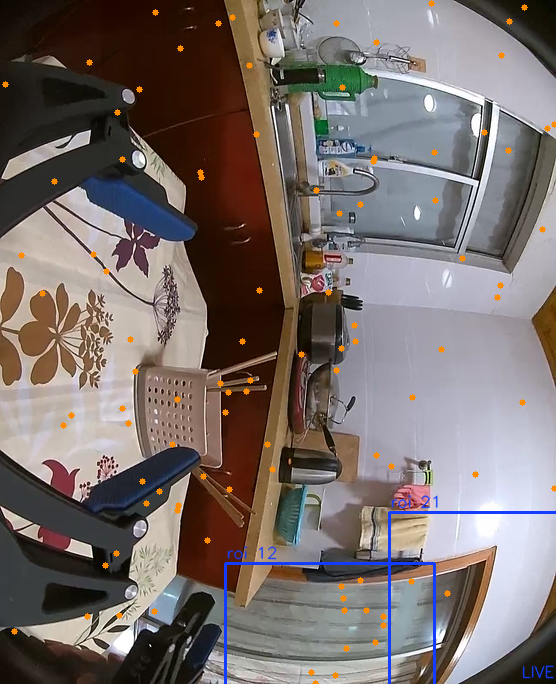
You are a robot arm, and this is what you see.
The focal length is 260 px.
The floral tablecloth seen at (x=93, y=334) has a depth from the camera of 12.8 in.
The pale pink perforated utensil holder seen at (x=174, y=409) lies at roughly 16.0 in from the camera.
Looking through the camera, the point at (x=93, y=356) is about 12.9 in away.
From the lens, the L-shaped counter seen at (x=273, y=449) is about 30.4 in away.
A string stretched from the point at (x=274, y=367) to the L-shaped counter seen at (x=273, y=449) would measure 11.9 in.
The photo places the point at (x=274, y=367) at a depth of 37.4 in.
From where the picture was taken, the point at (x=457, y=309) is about 64.2 in away.
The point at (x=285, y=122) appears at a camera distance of 27.1 in.
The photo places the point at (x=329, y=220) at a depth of 53.5 in.
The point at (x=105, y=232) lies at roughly 12.7 in from the camera.
